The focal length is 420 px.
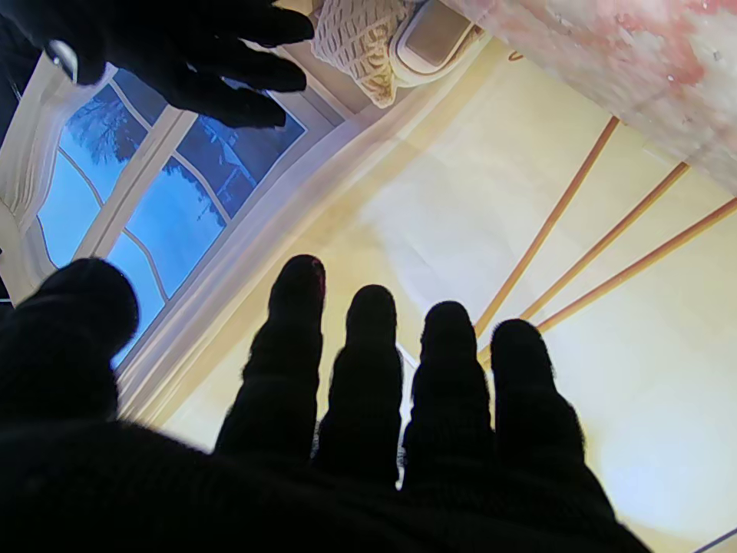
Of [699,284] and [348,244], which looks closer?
[699,284]

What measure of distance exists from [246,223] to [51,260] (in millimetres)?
625

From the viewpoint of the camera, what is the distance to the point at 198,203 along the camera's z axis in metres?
0.788

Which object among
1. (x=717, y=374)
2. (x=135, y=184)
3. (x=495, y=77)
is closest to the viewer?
(x=717, y=374)

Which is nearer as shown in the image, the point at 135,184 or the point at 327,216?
the point at 327,216

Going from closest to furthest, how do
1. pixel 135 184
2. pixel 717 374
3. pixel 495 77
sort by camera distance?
pixel 717 374 < pixel 495 77 < pixel 135 184

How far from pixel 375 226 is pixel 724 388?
1.544 ft

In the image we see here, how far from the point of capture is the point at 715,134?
382mm

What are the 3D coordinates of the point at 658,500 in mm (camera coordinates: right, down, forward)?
(339, 263, 516)

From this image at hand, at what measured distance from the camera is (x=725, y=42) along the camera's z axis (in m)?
0.272

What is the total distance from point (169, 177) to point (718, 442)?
0.940 m

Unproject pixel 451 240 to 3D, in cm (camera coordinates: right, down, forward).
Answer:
(12.3, -5.4, 63.7)

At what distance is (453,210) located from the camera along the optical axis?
25.28 inches

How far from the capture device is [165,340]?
80.4 centimetres

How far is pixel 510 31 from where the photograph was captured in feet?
1.732

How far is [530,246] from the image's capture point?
0.592m

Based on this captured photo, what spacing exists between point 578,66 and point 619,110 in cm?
7.2

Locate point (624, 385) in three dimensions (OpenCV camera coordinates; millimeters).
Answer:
(310, 133, 533)

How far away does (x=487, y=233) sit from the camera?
2.032 ft

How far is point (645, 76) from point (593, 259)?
23.2 centimetres

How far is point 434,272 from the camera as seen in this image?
64.2 cm

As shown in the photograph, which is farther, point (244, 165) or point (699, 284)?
point (244, 165)

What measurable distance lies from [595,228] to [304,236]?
42.4 cm
